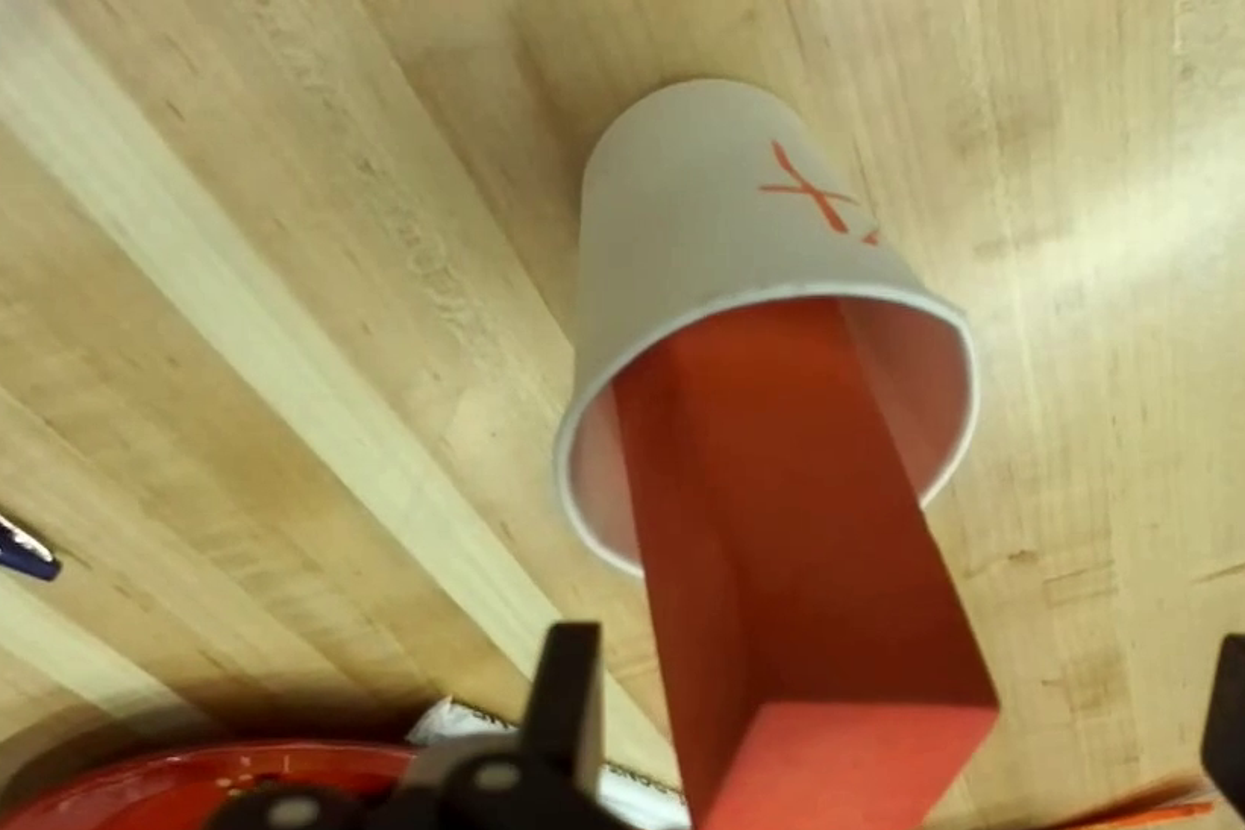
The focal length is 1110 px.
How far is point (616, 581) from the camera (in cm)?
36.8
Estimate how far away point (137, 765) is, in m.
0.374
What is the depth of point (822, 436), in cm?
17.7
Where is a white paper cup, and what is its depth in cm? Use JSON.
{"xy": [728, 225], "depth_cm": 19.3}
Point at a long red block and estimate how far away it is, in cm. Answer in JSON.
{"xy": [830, 692], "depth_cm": 14.4}
